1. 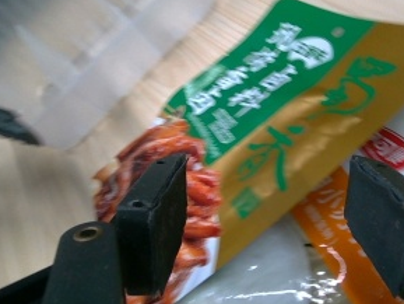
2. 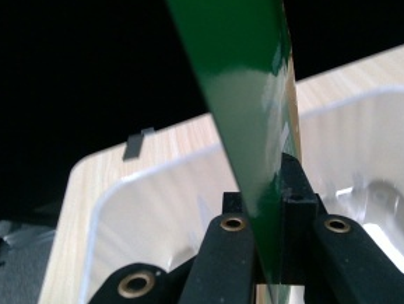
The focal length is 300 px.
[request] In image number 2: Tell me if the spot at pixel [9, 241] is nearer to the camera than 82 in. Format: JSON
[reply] {"value": true}
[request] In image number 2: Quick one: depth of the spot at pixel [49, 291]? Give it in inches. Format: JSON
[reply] {"value_in": 11.5}
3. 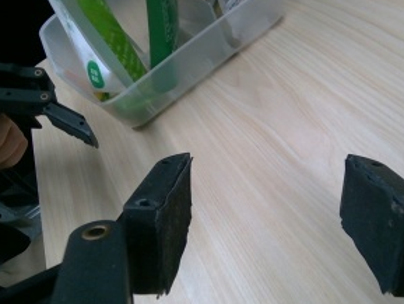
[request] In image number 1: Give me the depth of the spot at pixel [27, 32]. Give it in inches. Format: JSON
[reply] {"value_in": 13.5}
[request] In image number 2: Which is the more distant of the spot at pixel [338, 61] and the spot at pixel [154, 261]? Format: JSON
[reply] {"value": "spot at pixel [338, 61]"}
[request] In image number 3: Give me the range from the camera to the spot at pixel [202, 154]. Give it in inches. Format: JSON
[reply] {"value_in": 10.8}
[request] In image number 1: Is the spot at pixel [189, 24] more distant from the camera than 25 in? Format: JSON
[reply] {"value": false}
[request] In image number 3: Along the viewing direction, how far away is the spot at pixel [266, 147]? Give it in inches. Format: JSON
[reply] {"value_in": 9.7}
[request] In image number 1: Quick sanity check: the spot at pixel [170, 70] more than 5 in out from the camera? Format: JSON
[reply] {"value": true}
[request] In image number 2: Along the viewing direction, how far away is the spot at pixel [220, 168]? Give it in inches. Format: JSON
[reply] {"value_in": 9.0}
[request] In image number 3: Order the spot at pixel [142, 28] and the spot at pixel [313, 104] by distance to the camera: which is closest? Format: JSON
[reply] {"value": "spot at pixel [313, 104]"}
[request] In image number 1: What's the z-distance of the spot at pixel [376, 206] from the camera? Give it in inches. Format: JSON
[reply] {"value_in": 3.1}
